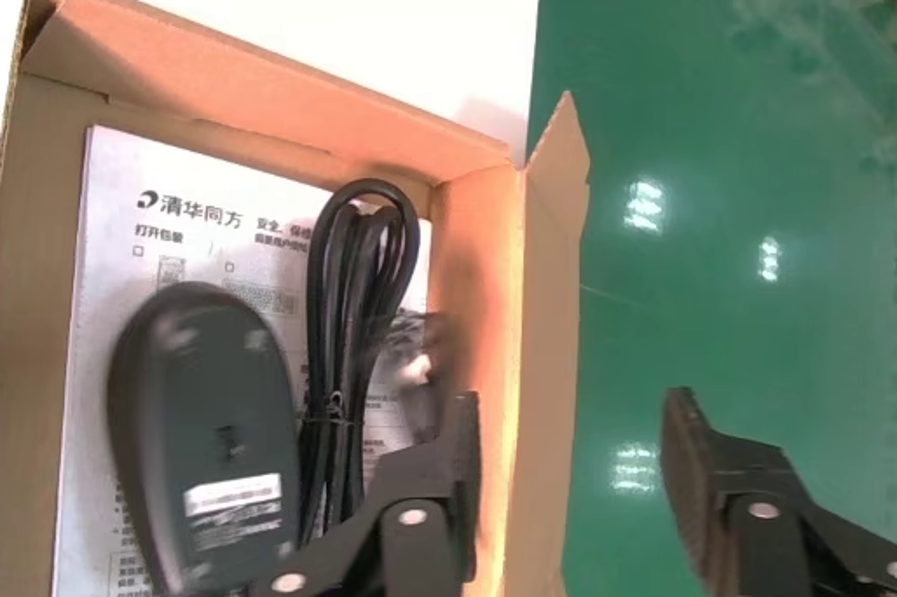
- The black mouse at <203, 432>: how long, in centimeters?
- About 11.0 cm
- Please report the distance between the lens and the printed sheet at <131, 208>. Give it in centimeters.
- About 26.6 cm
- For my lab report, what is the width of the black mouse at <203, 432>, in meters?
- About 0.064 m
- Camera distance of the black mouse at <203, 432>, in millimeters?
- About 264 mm
